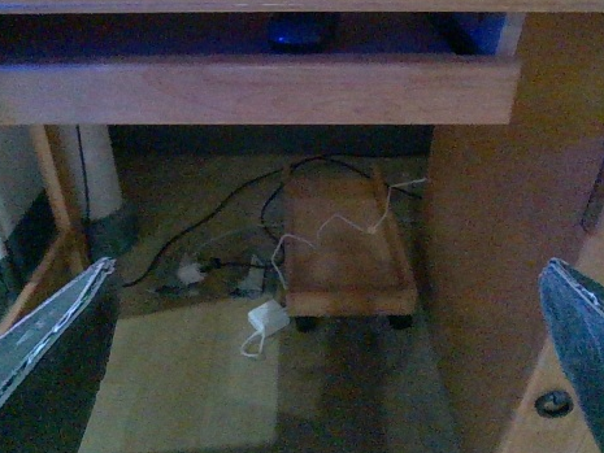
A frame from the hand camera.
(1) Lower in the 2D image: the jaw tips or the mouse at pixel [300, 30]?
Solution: The jaw tips are lower in the 2D image.
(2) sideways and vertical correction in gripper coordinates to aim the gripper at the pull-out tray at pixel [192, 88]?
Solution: Aligning the claw with the pull-out tray at pixel [192, 88] in the gripper's own frame takes 76 mm left and 73 mm down.
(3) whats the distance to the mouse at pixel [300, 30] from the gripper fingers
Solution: Distance from the claw tips to the mouse at pixel [300, 30] is estimated at 303 mm.
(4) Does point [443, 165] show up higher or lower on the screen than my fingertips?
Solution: In the image, point [443, 165] appears higher than the fingertips.
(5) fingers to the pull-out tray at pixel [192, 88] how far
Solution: The Euclidean distance from the gripper fingertips to the pull-out tray at pixel [192, 88] is 299 mm.
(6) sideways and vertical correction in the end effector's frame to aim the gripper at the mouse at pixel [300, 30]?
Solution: The sideways and vertical offset from the gripper's axis to the mouse at pixel [300, 30] is 3 mm right and 36 mm down.
